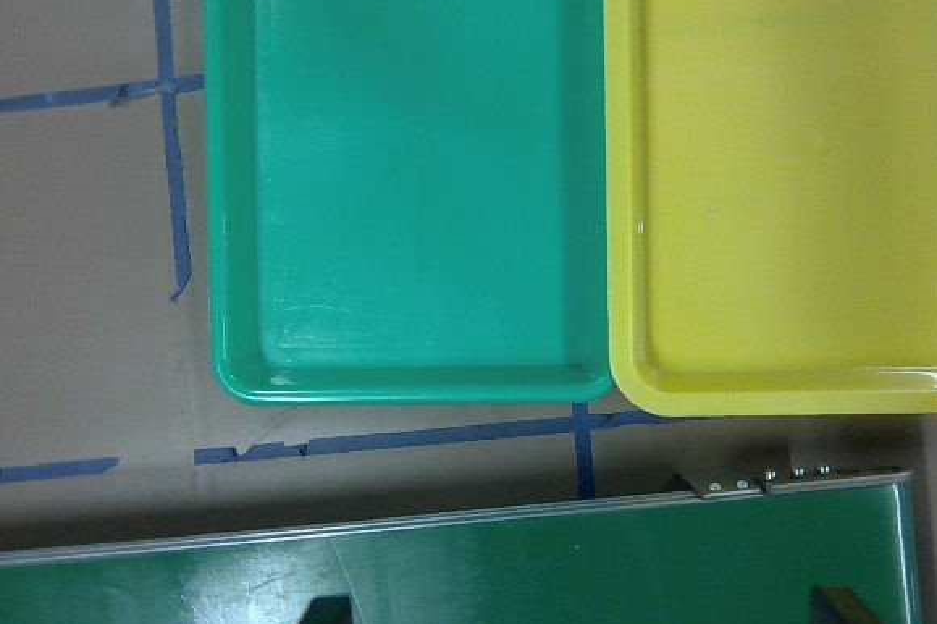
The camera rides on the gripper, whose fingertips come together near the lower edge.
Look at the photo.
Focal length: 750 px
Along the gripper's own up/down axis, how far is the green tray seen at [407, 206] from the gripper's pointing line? Shift 10.4 cm up to line up.
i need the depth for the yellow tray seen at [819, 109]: The camera is 46.0 cm from the yellow tray seen at [819, 109].
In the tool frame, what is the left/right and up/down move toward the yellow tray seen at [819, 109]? To center the yellow tray seen at [819, 109] on the tool axis, the gripper moves 17.1 cm right and 16.3 cm up.
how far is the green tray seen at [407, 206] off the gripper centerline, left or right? Close to 8.3 cm left.
